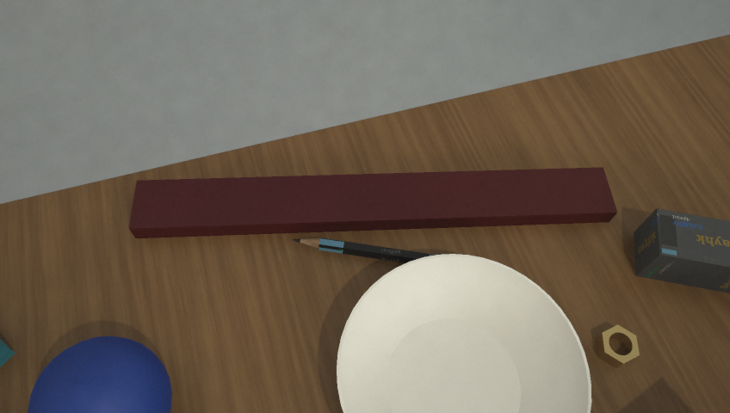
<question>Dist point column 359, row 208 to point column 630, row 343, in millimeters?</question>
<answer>173</answer>
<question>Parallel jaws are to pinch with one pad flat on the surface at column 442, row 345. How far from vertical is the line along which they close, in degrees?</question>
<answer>0</answer>
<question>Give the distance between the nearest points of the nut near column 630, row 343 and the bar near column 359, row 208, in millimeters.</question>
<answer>71</answer>
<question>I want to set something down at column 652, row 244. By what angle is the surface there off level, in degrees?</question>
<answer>90</answer>
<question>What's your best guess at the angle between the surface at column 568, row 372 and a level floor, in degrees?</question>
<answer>54</answer>
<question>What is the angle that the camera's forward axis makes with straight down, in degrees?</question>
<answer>30</answer>
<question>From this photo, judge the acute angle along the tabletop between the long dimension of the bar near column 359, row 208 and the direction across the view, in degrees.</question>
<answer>3</answer>
